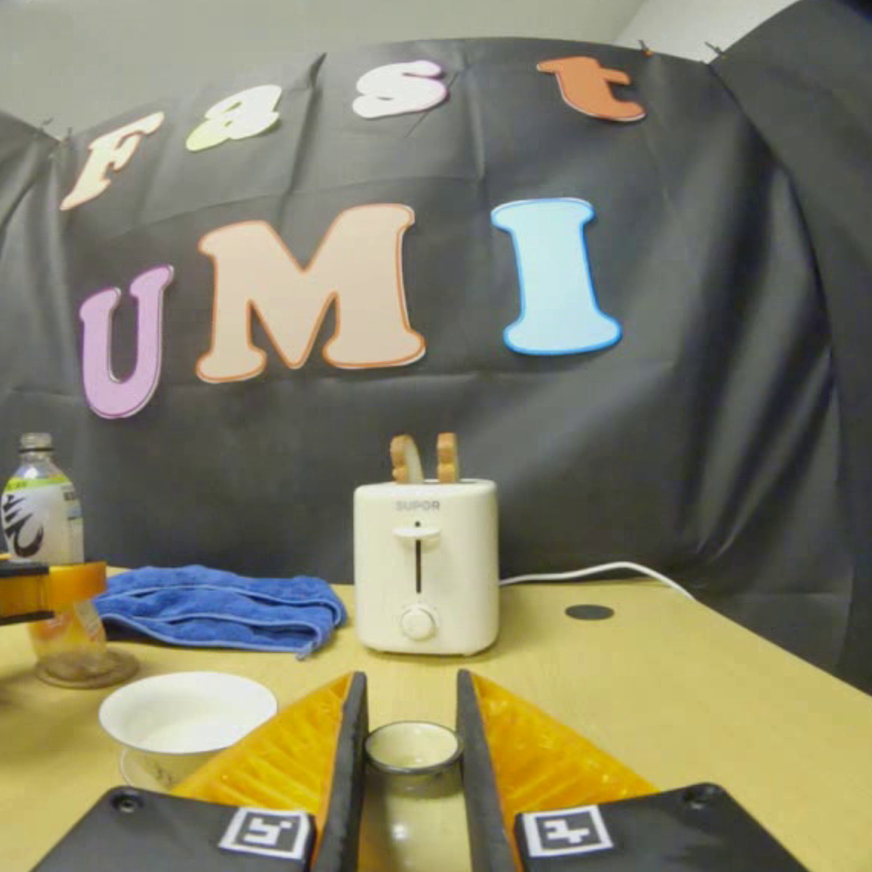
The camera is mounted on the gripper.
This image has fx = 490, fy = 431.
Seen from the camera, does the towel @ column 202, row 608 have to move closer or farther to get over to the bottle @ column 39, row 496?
closer
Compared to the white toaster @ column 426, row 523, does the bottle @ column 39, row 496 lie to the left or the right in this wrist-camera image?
left
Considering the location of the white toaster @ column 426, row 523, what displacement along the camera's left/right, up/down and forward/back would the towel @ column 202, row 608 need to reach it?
236 mm to the right / 111 mm up / 46 mm back
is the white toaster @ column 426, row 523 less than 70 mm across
nope
